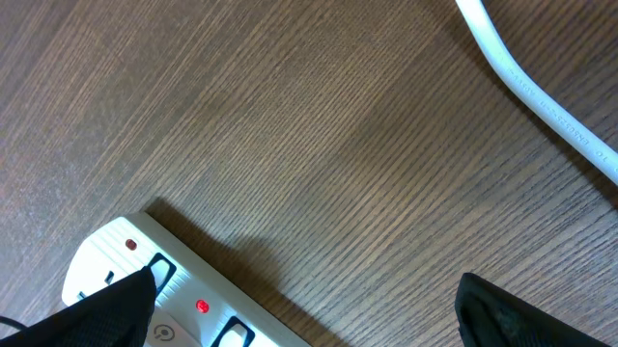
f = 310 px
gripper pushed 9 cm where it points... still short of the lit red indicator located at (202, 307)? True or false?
False.

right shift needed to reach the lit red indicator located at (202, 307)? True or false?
False.

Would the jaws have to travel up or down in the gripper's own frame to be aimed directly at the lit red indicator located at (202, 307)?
Down.

